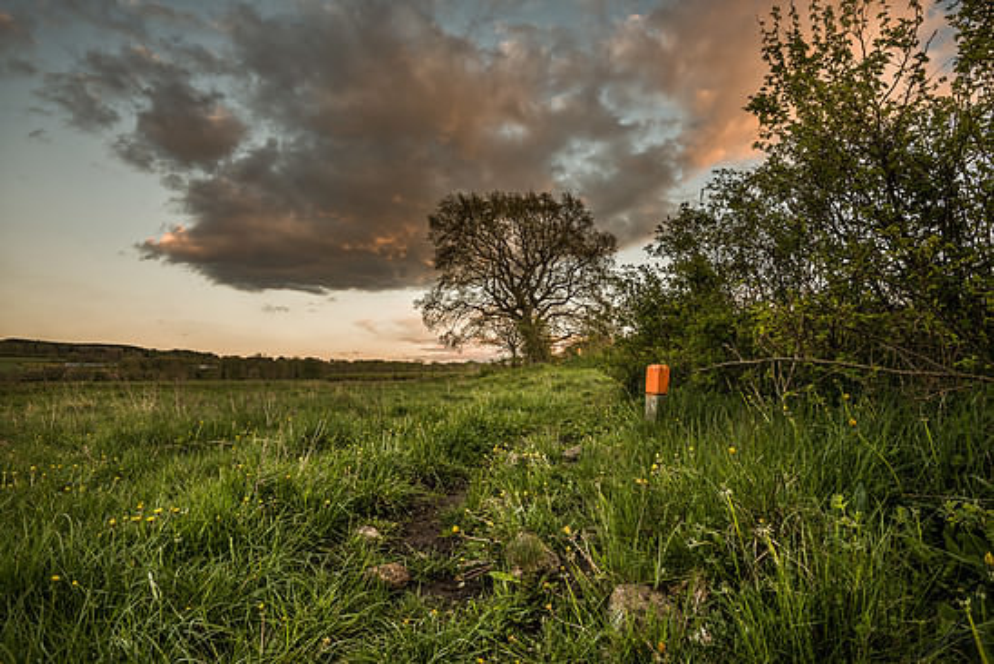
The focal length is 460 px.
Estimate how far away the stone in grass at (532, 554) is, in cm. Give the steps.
Edges: (505, 559), (559, 559)
True size ≈ 31.7 cm
Size in pixels = 559 - 505 = 54 px
Distance from the camera = focal length · true size / size in pixels = 460 · 31.7 / 54 = 270.0 cm
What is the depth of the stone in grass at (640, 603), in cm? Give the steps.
Edges: (607, 613), (669, 599)
True size ≈ 27.9 cm
Size in pixels = √((669 - 607)² + (613 - 599)²) = 64 px
Distance from the camera = focal length · true size / size in pixels = 460 · 27.9 / 64 = 200.5 cm
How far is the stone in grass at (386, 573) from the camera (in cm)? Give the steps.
Edges: (367, 574), (410, 574)
True size ≈ 25.5 cm
Size in pixels = 410 - 367 = 43 px
Distance from the camera = focal length · true size / size in pixels = 460 · 25.5 / 43 = 272.8 cm
